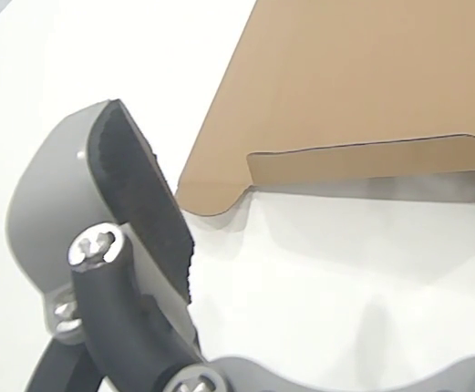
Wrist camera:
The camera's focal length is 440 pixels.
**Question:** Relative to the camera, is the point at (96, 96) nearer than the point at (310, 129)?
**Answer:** No.

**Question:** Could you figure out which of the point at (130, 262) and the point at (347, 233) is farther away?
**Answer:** point at (347, 233)

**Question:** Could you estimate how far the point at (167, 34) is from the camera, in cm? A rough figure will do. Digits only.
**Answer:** 51

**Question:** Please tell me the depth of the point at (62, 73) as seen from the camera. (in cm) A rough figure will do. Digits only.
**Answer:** 51

